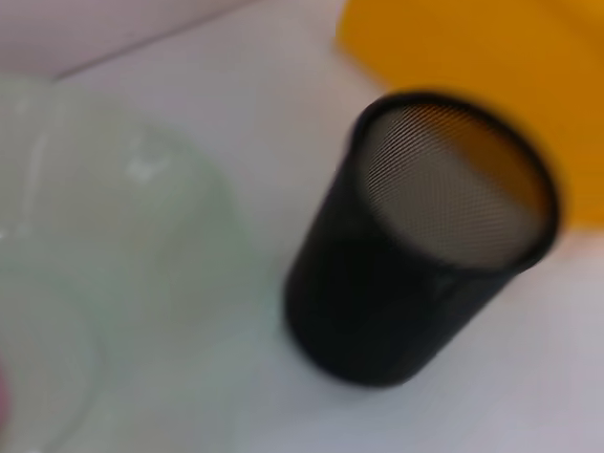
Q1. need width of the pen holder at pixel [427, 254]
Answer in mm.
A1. The pen holder at pixel [427, 254]: about 73 mm.

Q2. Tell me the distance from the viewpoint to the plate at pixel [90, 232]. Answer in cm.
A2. Roughly 30.2 cm from the viewpoint.

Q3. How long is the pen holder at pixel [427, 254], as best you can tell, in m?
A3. It measures roughly 0.129 m.

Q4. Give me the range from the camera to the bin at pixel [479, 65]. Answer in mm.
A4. Maybe 350 mm.

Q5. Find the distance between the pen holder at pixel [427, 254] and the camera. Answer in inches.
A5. Depth: 8.3 in.

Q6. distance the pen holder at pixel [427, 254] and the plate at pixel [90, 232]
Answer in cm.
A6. Just about 16.4 cm.

